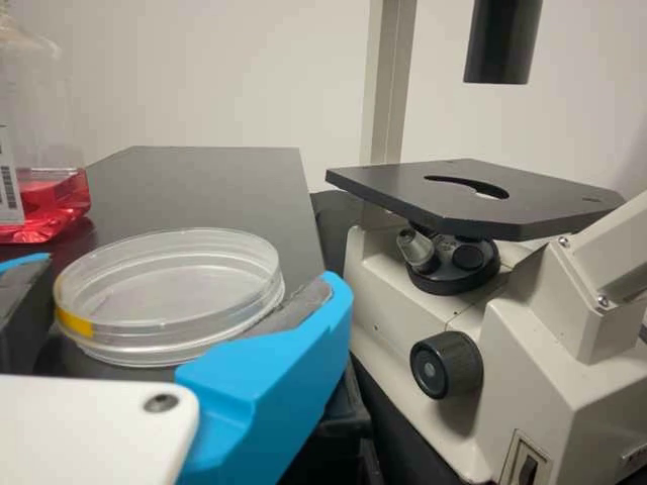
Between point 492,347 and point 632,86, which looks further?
point 632,86

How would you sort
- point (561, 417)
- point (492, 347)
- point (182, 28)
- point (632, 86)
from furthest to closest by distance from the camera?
1. point (182, 28)
2. point (632, 86)
3. point (492, 347)
4. point (561, 417)

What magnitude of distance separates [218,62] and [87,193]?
76.3 cm

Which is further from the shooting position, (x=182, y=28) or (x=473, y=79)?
(x=182, y=28)

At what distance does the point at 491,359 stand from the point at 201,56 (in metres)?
0.932

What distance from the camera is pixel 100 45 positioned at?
96.8cm

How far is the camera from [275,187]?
0.431m

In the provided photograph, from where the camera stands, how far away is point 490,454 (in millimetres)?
306

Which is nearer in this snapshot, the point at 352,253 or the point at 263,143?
the point at 352,253

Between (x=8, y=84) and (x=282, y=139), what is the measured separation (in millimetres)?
834

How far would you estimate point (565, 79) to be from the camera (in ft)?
2.889

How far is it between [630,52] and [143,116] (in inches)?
38.59

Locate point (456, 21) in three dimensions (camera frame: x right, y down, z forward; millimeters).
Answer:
(294, -490, 991)

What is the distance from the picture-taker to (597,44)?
2.649ft

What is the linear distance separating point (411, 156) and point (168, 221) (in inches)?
33.38

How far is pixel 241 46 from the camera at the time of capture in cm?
98.6

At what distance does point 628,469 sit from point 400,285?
0.651ft

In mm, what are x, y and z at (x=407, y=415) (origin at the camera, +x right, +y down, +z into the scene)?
(67, 139, 353)

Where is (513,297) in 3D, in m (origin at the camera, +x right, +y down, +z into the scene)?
(0.127, 0.038, 0.298)

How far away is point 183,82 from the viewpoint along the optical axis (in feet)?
3.293

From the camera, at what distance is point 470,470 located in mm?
312

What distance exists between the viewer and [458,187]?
1.140 feet

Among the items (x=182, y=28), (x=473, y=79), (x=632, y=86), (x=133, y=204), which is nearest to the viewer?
(x=473, y=79)
